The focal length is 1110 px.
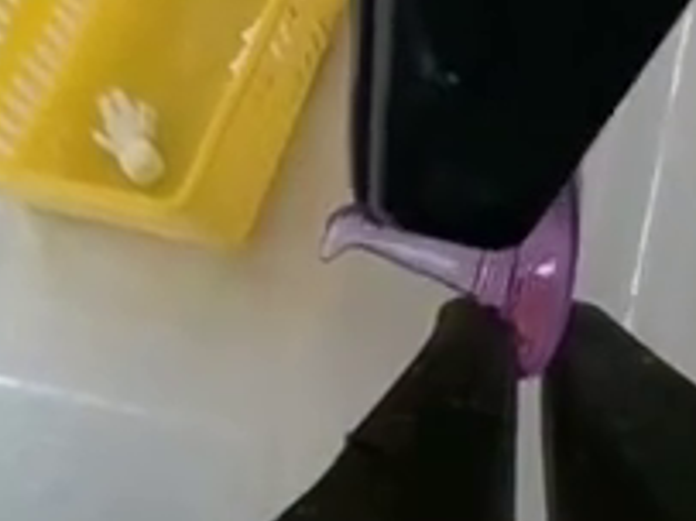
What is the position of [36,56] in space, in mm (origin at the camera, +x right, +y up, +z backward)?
(-102, 68, -368)

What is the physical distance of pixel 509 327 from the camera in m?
0.099

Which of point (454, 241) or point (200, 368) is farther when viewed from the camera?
point (200, 368)

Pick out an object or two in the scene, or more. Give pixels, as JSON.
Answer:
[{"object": "purple trinket", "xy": [519, 258]}]

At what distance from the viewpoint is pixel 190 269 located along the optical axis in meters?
0.343

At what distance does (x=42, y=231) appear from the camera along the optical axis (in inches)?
14.34

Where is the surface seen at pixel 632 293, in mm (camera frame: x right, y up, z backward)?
(77, -9, -297)

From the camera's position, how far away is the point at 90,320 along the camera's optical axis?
34.6cm

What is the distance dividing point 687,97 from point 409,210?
0.254 metres

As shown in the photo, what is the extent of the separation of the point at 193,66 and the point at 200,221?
0.085 meters

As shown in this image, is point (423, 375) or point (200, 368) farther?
point (200, 368)

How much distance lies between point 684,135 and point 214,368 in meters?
0.150

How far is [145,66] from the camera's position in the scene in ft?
1.225

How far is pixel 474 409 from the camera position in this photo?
0.081 metres

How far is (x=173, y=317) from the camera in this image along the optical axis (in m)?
0.338

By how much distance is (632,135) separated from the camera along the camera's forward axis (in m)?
0.316

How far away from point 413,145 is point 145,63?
30.8cm
